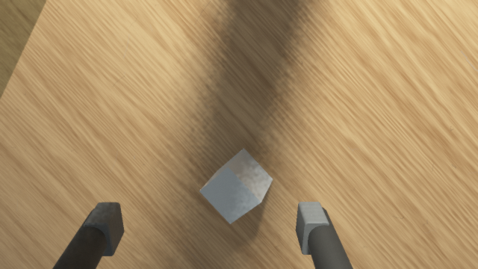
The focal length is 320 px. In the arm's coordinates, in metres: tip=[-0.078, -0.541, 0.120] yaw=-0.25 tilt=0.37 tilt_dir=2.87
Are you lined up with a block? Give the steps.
Block: pixel (237, 186)
Spot straight below the gripper: (268, 136)
Error right in the picture: about -0.013 m
Error up in the picture: about -0.028 m
Picture right, in the arm's axes = (cos(yaw), sin(yaw)) = (cos(-0.25), sin(-0.25)) = (0.969, -0.247)
Picture up, in the arm's axes = (-sin(yaw), cos(yaw)) = (0.247, 0.969)
Move = error right * picture right + error up * picture up = -0.013 * (0.969, -0.247) + (-0.028) * (0.247, 0.969) = (-0.020, -0.024) m
Target = tip + move = (-0.078, -0.541) + (-0.020, -0.024) = (-0.098, -0.565) m
Distance to move = sqrt((-0.020)^2 + (-0.024)^2) = 0.031 m
Lined up (within 0.02 m)? 0.031 >= 0.02, so no
